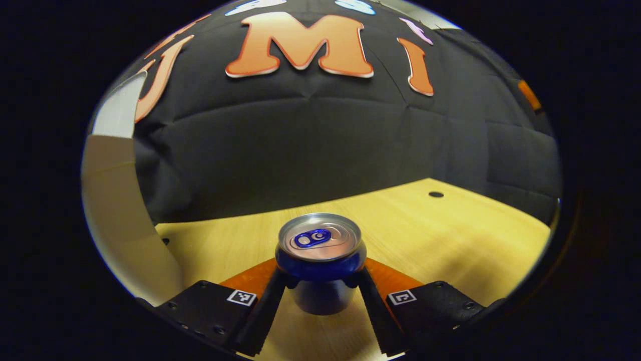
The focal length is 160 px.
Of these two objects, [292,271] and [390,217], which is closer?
[292,271]

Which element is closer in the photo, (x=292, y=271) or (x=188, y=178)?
(x=292, y=271)

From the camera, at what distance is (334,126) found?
381mm

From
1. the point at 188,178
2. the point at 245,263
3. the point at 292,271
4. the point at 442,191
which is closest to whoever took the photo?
the point at 292,271

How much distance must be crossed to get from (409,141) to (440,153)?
0.25 metres

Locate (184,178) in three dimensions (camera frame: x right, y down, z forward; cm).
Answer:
(-37.0, -1.5, 32.0)

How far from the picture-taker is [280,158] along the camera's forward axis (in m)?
0.38

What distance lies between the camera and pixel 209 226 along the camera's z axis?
0.38 meters

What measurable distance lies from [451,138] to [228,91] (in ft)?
2.88

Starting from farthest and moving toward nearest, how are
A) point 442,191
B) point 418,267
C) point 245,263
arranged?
point 442,191 → point 245,263 → point 418,267

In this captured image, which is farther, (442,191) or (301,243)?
(442,191)

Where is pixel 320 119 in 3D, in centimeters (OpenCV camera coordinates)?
(0.1, -17.5, 36.2)

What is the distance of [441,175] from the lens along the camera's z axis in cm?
62.7

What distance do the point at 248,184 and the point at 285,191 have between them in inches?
4.10

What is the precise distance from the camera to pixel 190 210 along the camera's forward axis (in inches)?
14.18

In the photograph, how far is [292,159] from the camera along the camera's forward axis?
39.5cm

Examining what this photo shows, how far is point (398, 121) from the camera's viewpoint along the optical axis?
416mm

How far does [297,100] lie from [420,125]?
1.411ft

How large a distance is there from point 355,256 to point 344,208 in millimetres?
359

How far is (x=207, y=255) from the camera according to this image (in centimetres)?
27.6

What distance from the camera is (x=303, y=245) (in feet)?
0.33

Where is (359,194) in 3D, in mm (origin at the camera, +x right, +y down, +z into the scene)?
(129, 42, 510)

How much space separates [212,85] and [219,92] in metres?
0.03
